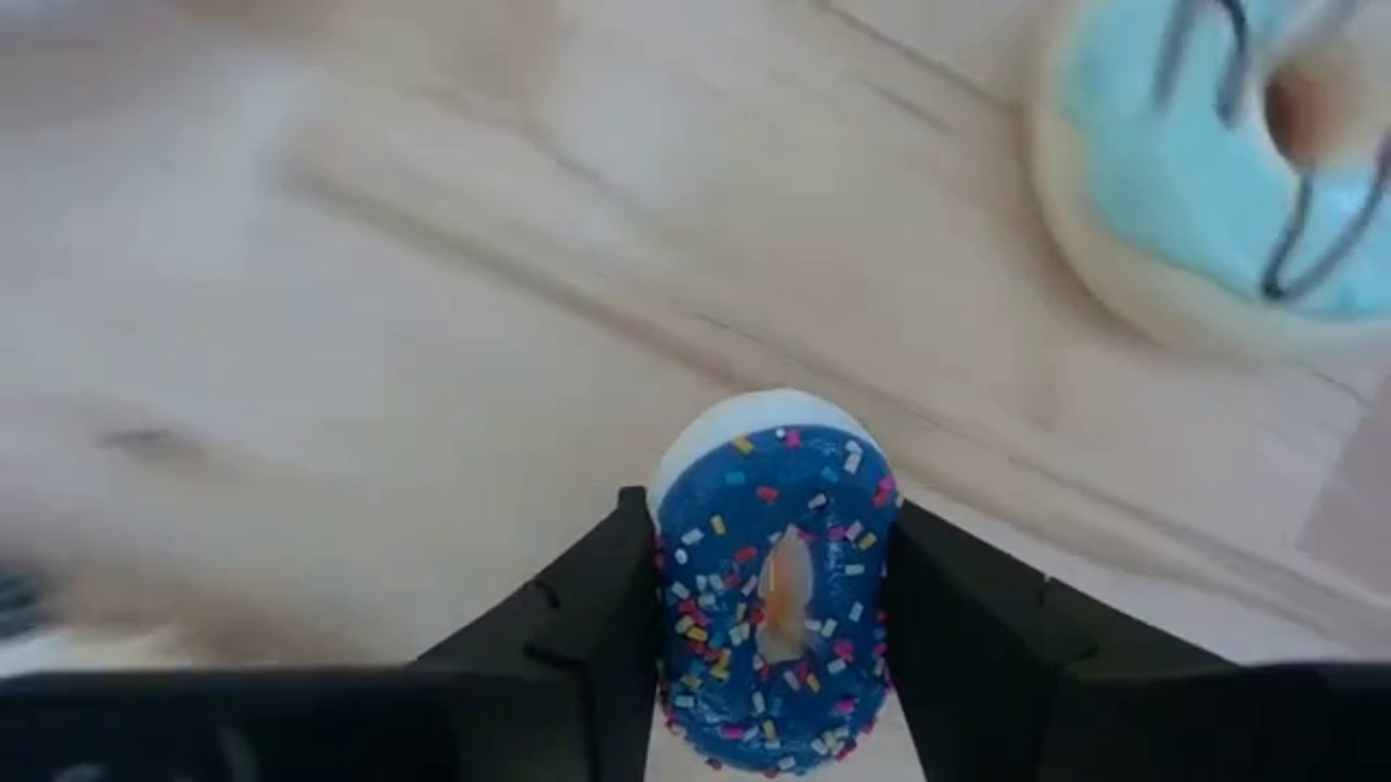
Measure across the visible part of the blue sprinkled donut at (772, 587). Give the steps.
True span ≈ 2.9 cm
Edges: (663, 589), (884, 575)
Span in pixels = sqrt((884 - 663)^2 + (589 - 575)^2) = 221 px
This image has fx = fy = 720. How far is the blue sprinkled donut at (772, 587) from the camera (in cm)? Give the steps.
Distance = focal length * true span / span in pixels = 720 * 2.9 / 221 = 9.4 cm
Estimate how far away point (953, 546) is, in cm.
8.5
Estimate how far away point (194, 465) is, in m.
0.129
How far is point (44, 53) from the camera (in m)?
0.120
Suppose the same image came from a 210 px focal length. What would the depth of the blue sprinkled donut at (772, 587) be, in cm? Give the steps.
Distance = focal length * true span / span in pixels = 210 * 2.9 / 221 = 2.8 cm
